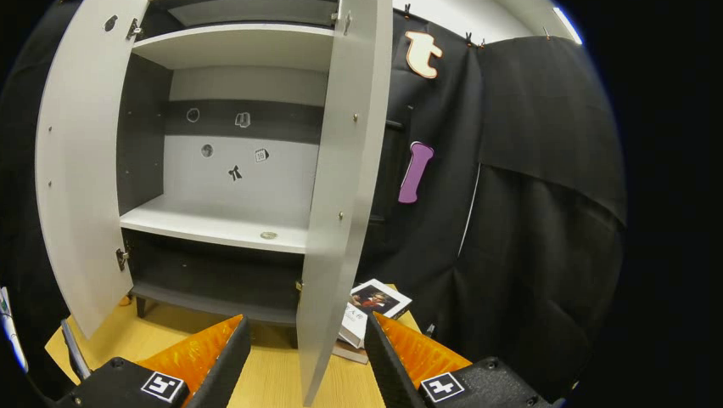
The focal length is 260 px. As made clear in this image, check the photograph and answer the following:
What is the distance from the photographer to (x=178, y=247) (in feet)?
2.016

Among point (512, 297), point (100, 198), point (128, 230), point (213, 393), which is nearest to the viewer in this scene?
point (213, 393)

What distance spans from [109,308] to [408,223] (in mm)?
1147

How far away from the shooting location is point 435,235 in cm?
118.5

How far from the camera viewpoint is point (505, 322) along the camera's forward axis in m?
0.880

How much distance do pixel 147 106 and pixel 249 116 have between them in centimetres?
30.2

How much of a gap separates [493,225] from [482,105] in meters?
0.670

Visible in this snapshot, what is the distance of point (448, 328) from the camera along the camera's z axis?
3.765 ft

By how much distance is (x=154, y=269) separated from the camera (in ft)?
1.661

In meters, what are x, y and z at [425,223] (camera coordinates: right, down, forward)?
(0.300, 0.096, 1.159)

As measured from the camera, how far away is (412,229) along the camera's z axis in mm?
1151

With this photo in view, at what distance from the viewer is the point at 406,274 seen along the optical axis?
120.1 centimetres

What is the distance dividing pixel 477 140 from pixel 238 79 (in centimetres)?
105.9

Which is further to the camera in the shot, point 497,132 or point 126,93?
point 497,132

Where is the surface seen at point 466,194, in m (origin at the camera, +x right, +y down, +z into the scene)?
(0.520, -0.067, 1.172)

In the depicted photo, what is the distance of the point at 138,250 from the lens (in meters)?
0.474

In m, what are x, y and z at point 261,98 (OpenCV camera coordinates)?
(-0.249, -0.338, 0.607)

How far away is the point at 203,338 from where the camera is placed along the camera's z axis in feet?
0.303

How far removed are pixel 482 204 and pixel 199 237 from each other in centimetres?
116.2

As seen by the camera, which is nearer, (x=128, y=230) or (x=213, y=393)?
(x=213, y=393)

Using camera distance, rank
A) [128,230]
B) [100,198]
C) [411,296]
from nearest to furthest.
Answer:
[100,198] → [128,230] → [411,296]

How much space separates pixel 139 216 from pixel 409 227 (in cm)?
102.4
